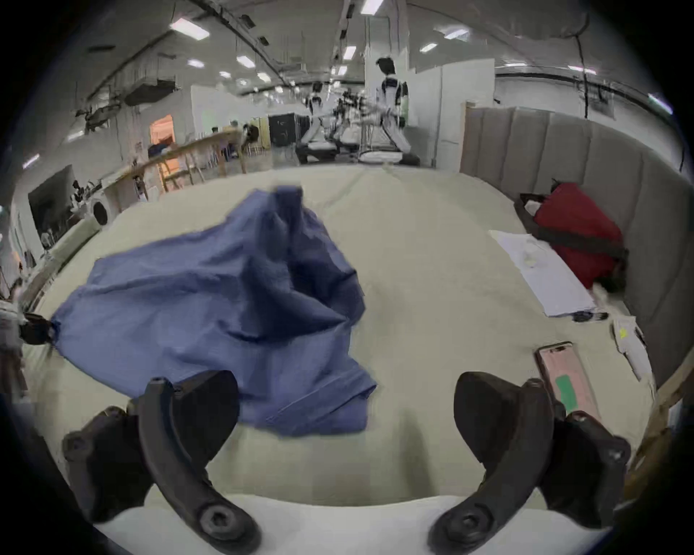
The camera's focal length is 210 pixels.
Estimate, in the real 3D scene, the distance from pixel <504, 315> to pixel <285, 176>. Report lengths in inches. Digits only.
29.3

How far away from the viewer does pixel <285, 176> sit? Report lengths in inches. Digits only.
26.0

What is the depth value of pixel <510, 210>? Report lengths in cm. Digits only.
42.5

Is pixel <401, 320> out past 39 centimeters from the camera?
No.

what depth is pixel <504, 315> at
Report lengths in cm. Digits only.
18.5

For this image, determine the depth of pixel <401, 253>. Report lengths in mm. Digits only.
271

